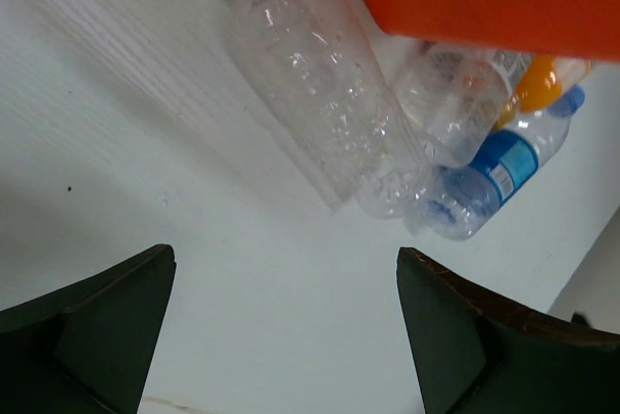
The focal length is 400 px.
### Measure how far the blue cap is from the gripper's fingertips.
a: 1.12 metres
b: 0.42 metres
c: 0.68 metres
b

### If the gripper moves 0.4 metres in the direction it points, is it still short of the bottle seen at <311, 63>, or not?
a: Yes
b: No
b

### On which side, left or right, of the fingers is the bottle seen at <311, 63>?
a: right
b: left
a

